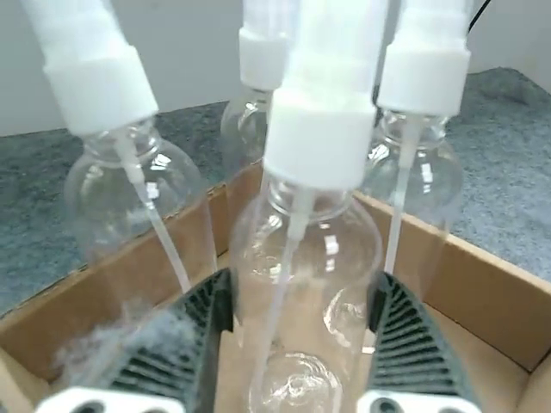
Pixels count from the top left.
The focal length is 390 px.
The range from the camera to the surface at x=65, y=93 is 3.6 inches.
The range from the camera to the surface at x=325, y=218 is 3.5 inches.
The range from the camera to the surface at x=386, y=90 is 4.1 inches.
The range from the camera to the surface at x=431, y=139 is 4.3 inches.
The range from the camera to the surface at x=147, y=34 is 11.5 inches.
